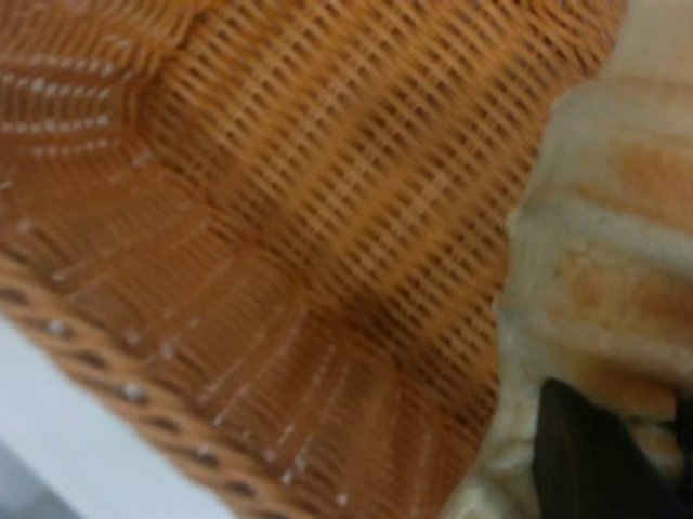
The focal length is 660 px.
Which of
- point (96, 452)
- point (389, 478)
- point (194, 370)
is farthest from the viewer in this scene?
point (96, 452)

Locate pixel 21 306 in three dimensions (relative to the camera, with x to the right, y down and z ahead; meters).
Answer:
(-0.081, 0.011, 0.167)

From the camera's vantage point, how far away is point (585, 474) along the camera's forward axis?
0.303 ft

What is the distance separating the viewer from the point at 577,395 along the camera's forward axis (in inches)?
3.64

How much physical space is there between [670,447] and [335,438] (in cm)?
11.3

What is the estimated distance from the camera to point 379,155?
237 mm

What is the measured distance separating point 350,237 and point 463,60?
74 mm

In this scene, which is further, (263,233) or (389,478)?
(263,233)

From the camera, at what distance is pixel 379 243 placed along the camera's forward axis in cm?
24.1

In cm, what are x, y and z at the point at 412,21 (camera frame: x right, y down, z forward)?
(2.5, -8.5, 23.1)

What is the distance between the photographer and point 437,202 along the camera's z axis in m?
0.238

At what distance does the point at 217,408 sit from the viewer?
18.0cm

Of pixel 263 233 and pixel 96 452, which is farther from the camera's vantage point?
pixel 96 452

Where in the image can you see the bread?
(606, 260)

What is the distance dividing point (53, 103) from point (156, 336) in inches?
3.38

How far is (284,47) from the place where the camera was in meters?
0.235

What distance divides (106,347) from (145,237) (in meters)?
0.051

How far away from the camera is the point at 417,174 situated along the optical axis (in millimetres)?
237
